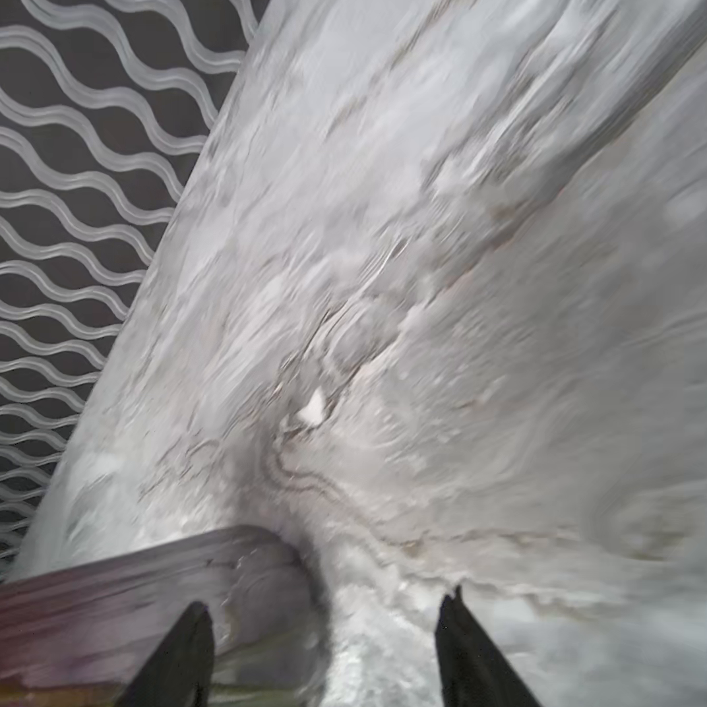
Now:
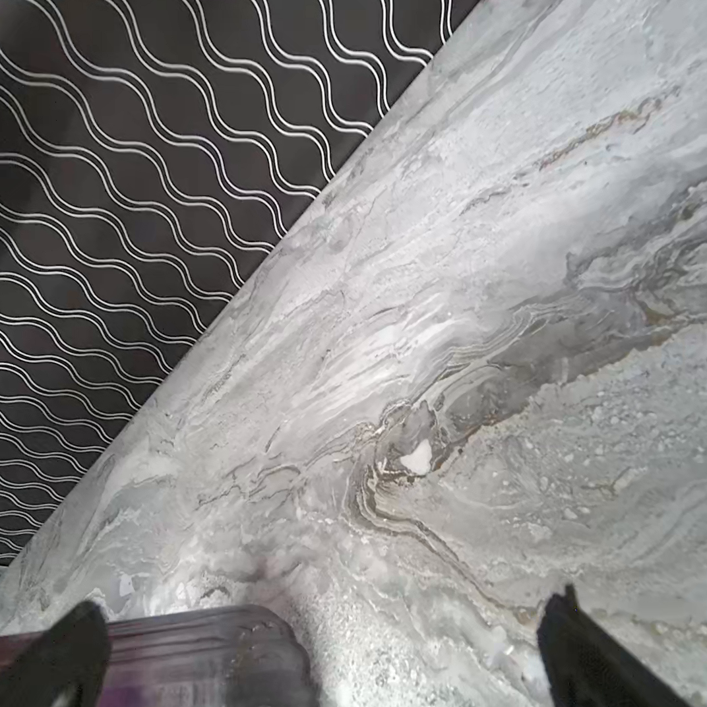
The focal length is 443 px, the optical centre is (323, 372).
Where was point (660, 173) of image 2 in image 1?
[496, 49]
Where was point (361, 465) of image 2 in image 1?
[267, 426]
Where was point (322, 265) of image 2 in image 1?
[214, 223]
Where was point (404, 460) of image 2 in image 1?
[302, 414]
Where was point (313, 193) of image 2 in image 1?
[198, 147]
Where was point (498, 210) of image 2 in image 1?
[358, 125]
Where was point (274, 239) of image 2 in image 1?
[170, 205]
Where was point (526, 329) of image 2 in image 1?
[392, 252]
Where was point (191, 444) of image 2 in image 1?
[128, 436]
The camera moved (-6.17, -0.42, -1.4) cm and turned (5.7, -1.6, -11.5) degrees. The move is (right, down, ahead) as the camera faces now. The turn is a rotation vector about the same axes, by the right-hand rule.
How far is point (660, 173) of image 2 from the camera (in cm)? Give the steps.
In image 1: (496, 49)
Lens distortion: small, but non-square pixels can throw off triangulation
Estimated depth ≈ 22.0 cm
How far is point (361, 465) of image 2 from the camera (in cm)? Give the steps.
In image 1: (267, 426)
Lens distortion: small
Without the rotation = (267, 426) rotated by (-5.7, 1.6, 11.5) degrees = (264, 460)
Shift in x = 264 - 361 = -97 px
Pixels from centre = 264 - 323 = -59 px
Depth = (focal length * move right - pixels from centre * move ahead) / shift = (443 * (-6.17) - (-59) * (-1.4)) / (-97) = (-2733.31 - 82.6) / (-97) = -2815.91 / (-97) = 29.0 cm
